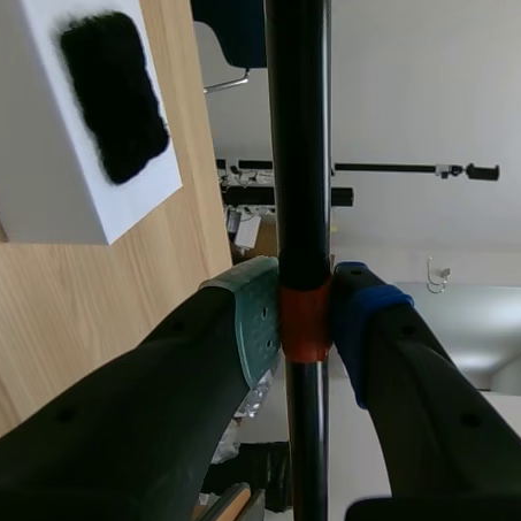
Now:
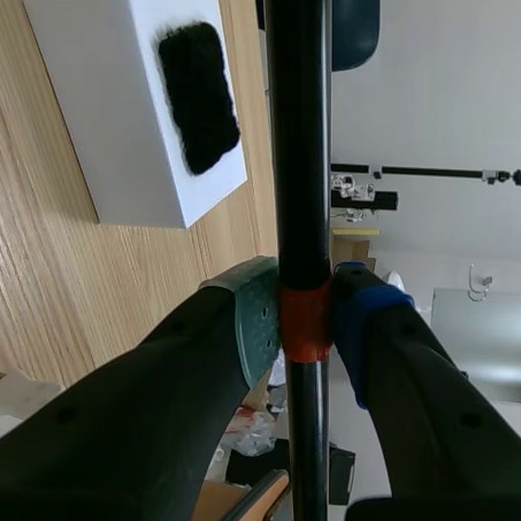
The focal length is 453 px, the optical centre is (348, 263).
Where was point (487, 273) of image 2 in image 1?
[444, 265]
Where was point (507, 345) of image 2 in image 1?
[467, 335]
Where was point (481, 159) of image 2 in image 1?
[433, 153]
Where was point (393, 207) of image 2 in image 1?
[349, 203]
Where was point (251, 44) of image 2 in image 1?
[185, 37]
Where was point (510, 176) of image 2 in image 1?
[462, 170]
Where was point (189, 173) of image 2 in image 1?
[108, 182]
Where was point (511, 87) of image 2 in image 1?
[459, 81]
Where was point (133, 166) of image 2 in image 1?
[42, 177]
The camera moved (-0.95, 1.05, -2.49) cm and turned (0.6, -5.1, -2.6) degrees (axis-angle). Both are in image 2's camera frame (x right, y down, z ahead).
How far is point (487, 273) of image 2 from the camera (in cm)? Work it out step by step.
Same point in image 1: (444, 265)
Lens distortion: small
Corrected for the turn = (444, 265) rotated by (-0.6, 5.1, 2.6) degrees = (487, 275)
Shift in y = 275 − 273 = 2 px, too small to triangulate
Estimated depth ≈ 280.9 cm
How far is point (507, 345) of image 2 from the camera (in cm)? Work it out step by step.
Same point in image 1: (467, 335)
Lens distortion: small
Corrected for the turn = (467, 335) rotated by (-0.6, 5.1, 2.6) degrees = (508, 348)
Shift in y = 348 − 345 = 3 px, too small to triangulate
Estimated depth ≈ 266.8 cm
